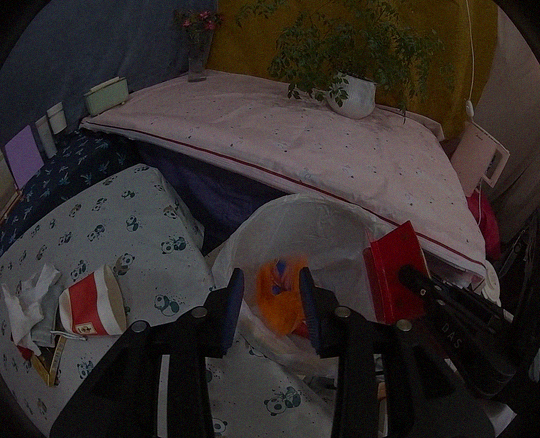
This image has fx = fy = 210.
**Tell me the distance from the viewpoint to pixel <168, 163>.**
66.6 centimeters.

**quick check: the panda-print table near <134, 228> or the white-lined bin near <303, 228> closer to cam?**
The panda-print table.

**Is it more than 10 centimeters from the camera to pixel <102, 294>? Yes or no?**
Yes.

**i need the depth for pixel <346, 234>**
34.2 centimeters.

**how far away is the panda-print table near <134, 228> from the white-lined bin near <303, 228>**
27.9 centimeters.

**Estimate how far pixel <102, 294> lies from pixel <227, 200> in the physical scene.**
55.2 centimeters.

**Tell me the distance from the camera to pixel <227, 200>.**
69.1 centimeters.

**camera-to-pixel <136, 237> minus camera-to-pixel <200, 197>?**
-47.1 centimeters.

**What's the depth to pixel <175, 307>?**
19.9 centimeters.

